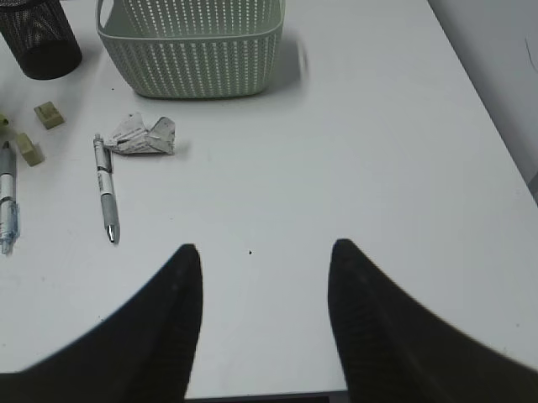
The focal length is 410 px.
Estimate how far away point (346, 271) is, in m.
0.10
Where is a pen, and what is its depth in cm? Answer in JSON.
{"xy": [104, 189], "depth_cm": 41.8}
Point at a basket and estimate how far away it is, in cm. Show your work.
Location: (191, 46)
Edge pixels: (106, 49), (277, 49)
Size in pixels = 277 − 106 = 171 px
Real size ≈ 18.5 cm
Distance = focal length × real size ÷ size in pixels = 410 × 18.5 ÷ 171 = 44.4 cm
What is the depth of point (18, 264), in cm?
37.0
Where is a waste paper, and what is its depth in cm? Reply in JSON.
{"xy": [143, 136], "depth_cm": 44.5}
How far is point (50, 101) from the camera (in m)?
0.49
